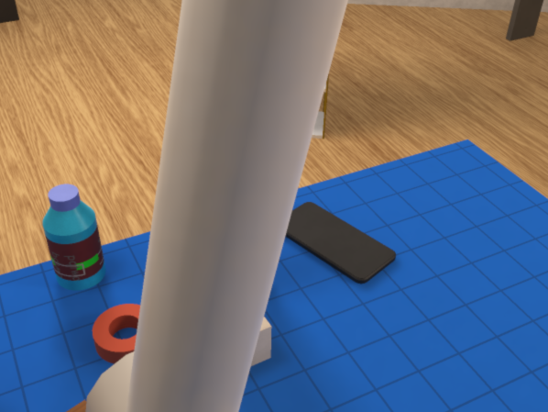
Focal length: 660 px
Of the two, the phone near 338,243 and pixel 112,116, which one is farther back?
Answer:
Pixel 112,116
What distance is the bottle near 73,239 from the camera at in cm?
Answer:
68.6 centimetres
Depth of pixel 94,402 from the viewer in cm?
Answer:
47.7 centimetres
Report the depth value at pixel 158,330. In cm, please.
Answer:
38.5 centimetres
How far back from the lens is pixel 292,239 in cm?
Answer:
79.5 centimetres
Could you estimate how far pixel 213,272 is from the camera in cm?
Answer:
35.1 centimetres
What is the distance between the camera and pixel 314,5 in cm?
Answer:
28.5 centimetres
How far back from the lens is pixel 323,260 in cm?
Answer:
76.9 centimetres
